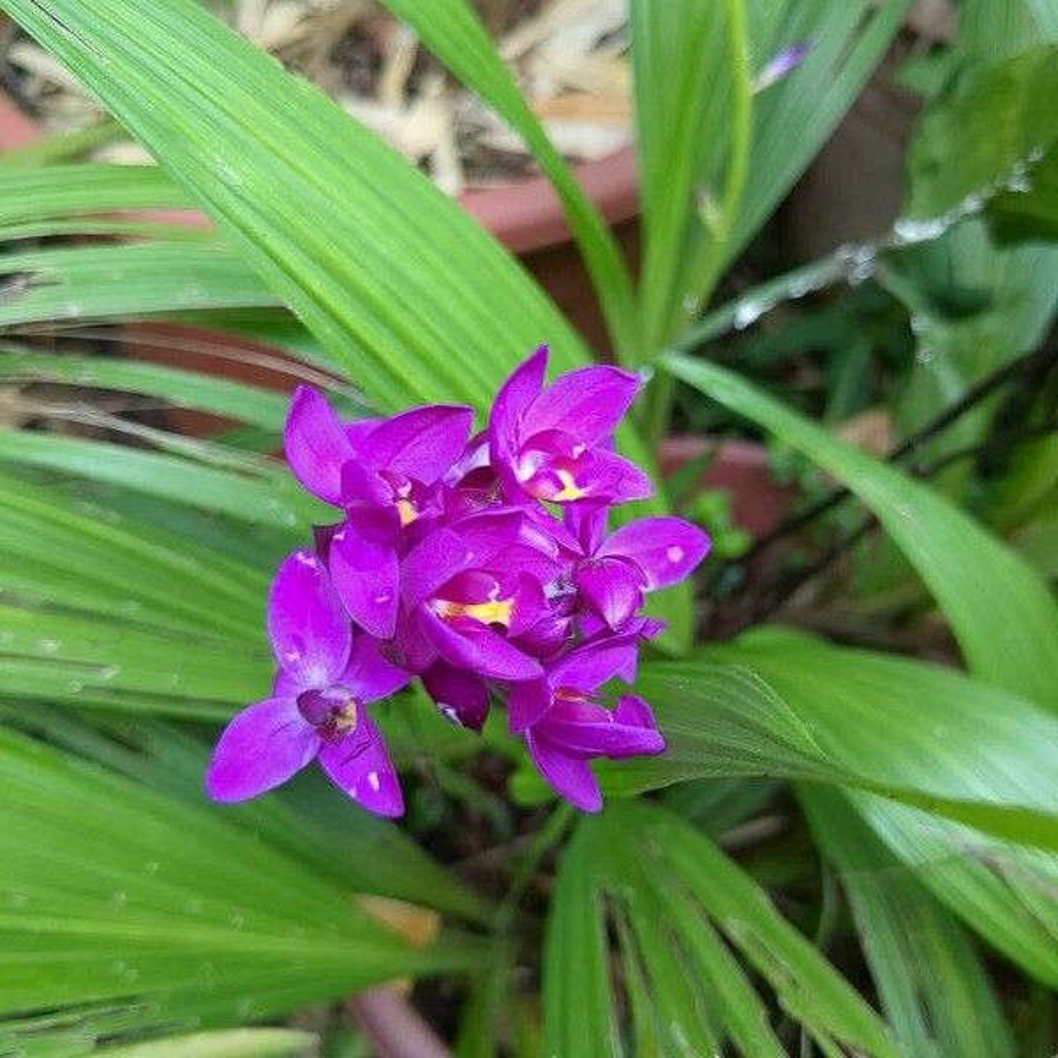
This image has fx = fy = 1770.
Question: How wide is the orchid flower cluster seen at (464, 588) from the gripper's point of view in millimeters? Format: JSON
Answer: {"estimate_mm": 82}

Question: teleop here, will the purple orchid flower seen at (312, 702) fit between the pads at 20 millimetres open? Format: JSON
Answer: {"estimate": false}

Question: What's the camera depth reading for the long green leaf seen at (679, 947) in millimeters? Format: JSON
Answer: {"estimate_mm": 367}

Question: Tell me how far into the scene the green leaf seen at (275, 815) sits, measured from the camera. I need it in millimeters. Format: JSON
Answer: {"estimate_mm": 405}

